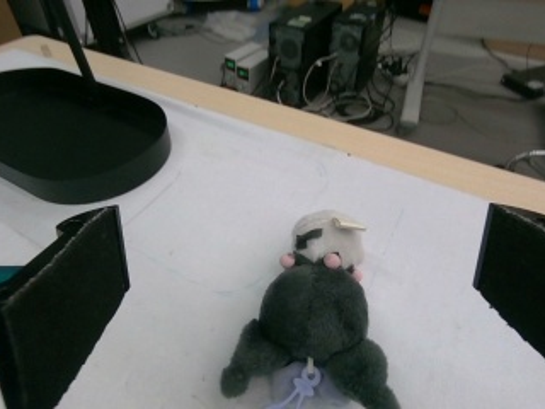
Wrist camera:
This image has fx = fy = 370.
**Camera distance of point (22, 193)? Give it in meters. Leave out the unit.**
0.343

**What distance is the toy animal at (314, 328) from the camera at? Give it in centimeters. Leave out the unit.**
20.0

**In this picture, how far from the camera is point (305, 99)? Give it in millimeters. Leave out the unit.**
1676

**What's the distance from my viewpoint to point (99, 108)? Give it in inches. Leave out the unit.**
17.6

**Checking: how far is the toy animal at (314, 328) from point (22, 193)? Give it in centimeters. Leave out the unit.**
30.6

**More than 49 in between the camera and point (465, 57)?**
yes

